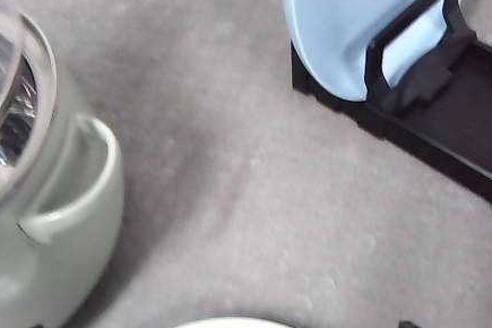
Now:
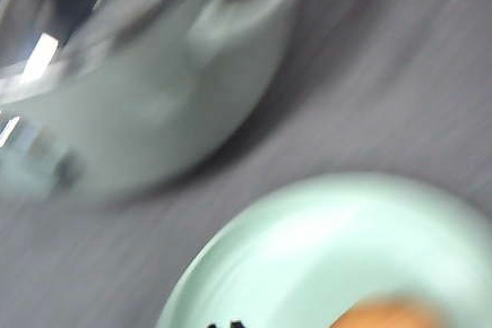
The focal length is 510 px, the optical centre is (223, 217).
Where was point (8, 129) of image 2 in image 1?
out of view
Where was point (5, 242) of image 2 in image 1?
out of view
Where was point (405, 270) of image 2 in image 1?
out of view
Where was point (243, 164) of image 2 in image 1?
[104, 317]
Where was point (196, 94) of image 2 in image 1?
[39, 270]
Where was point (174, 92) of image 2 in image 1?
[15, 274]
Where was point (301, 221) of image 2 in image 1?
out of view
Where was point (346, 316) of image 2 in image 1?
out of view
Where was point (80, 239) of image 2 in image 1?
out of view
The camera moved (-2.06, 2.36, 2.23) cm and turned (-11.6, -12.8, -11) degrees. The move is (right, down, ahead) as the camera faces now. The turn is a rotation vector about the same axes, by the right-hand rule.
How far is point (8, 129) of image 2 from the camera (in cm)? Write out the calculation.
Same point in image 1: out of view, so can't triangulate
Estimated depth ≈ 25.1 cm
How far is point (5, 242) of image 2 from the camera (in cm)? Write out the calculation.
Same point in image 1: out of view, so can't triangulate
Estimated depth ≈ 37.8 cm
